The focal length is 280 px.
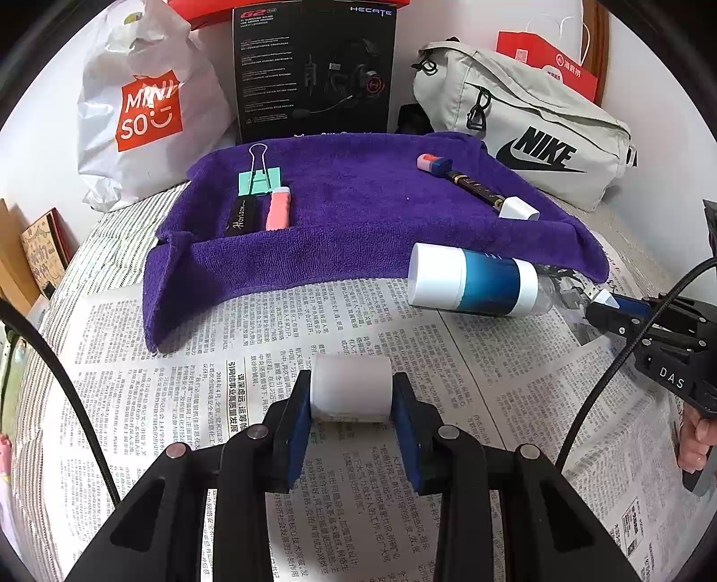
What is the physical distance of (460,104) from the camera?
26.8cm

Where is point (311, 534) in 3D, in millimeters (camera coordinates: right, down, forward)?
(-17, 87, 80)

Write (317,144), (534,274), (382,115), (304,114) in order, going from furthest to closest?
(382,115)
(304,114)
(317,144)
(534,274)

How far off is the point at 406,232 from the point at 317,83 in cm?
28.7

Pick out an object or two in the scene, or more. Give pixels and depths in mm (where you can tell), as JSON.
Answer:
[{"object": "red bag", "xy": [551, 67]}, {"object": "towel", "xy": [358, 197], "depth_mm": 233}, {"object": "blue-and-white bottle", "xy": [471, 281], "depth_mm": 135}, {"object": "green binder clip", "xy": [259, 181], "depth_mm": 230}, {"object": "Miniso bag", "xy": [143, 103]}, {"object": "grey Nike bag", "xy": [529, 125], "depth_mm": 246}]

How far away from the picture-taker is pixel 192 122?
0.723 ft

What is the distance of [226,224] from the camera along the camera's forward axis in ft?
0.674

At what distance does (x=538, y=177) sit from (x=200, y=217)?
1.371 feet

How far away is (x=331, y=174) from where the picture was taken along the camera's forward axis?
0.265 m

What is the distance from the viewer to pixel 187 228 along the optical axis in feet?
0.536

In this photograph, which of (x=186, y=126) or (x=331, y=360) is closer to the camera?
(x=331, y=360)

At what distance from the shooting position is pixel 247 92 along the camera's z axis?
250mm

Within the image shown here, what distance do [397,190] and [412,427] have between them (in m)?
0.227

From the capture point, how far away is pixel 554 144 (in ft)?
0.809

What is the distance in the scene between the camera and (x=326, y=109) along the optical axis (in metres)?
0.298

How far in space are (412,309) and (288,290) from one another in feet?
0.247

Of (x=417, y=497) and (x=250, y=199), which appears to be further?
(x=250, y=199)

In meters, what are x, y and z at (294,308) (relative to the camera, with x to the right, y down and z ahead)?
(-0.034, -0.002, 0.156)
